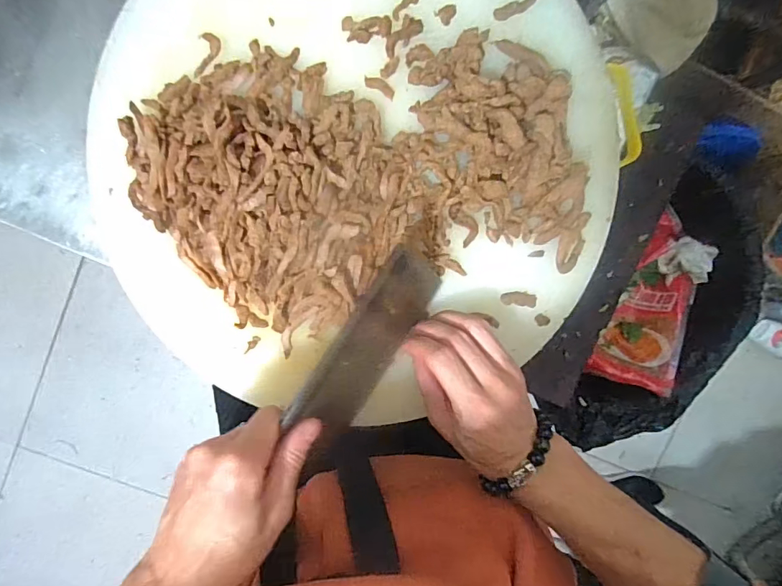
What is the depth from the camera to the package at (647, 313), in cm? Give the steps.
Opposite edges: (670, 207), (587, 374)
Physical span parallel to the image plane ~ 31.7 cm
Apparent span = sqrt((670 - 587)**2 + (374 - 207)**2) = 186 px
Focal length ~ 450 px
Depth = focal length * physical span / apparent span = 450 * 31.7 / 186 = 76.7 cm
